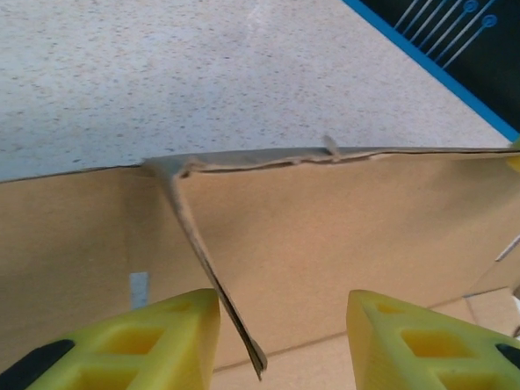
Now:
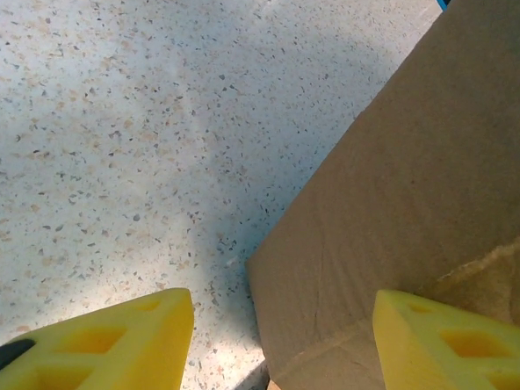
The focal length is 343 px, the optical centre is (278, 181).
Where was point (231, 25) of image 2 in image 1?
hidden
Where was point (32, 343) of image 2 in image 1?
on the gripper
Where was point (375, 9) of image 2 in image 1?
[308, 81]
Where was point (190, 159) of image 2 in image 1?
hidden
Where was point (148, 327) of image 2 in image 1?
on the gripper
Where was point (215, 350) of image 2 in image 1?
out of view
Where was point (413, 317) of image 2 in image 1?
on the gripper
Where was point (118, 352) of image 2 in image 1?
on the gripper
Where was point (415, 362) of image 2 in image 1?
on the gripper
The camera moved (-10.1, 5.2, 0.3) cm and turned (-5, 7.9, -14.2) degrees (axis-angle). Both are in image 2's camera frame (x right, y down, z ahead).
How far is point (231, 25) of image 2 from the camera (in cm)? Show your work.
Match in image 1: hidden, so can't triangulate
Estimated depth ≈ 24.6 cm
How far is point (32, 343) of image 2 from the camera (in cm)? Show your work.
Match in image 1: it moves with the camera, so can't triangulate
Estimated depth ≈ 6.3 cm
